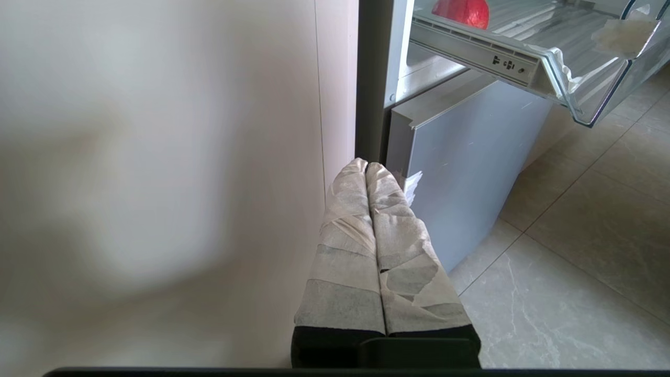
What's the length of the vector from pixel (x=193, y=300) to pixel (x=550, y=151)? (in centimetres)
~181.0 centimetres
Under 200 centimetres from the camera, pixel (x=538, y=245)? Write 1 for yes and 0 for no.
1
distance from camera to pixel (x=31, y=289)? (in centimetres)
It's 33.8 centimetres away.
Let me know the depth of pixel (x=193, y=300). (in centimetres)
51.3 centimetres.
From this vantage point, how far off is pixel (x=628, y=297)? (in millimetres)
Looks like 1171 millimetres.
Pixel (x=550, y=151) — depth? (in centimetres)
Roughly 172.3 centimetres from the viewpoint.
